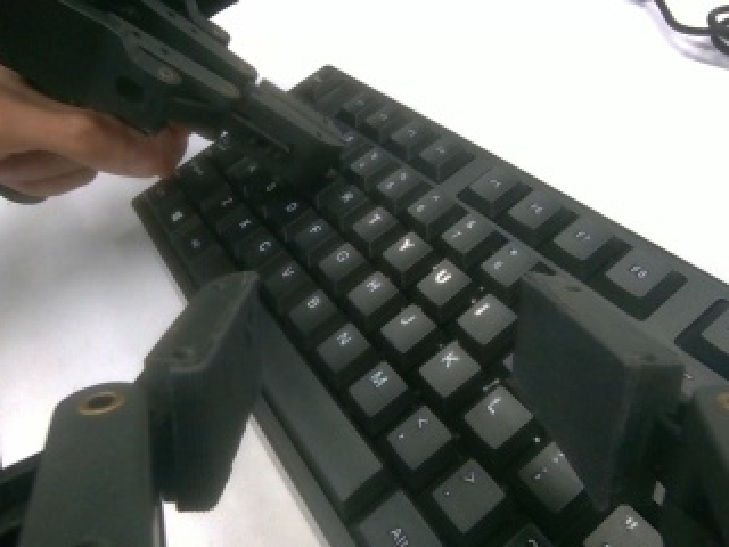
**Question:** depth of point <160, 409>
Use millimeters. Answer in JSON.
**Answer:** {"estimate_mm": 66}

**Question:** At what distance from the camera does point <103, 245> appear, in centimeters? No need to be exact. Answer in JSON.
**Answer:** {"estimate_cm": 25}

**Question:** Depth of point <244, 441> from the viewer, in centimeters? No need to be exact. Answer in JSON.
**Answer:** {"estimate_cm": 17}

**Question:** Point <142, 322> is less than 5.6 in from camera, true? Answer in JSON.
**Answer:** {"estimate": false}

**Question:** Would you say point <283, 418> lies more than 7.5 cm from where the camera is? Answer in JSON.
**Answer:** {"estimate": true}

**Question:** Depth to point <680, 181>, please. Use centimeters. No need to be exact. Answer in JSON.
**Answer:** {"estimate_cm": 19}

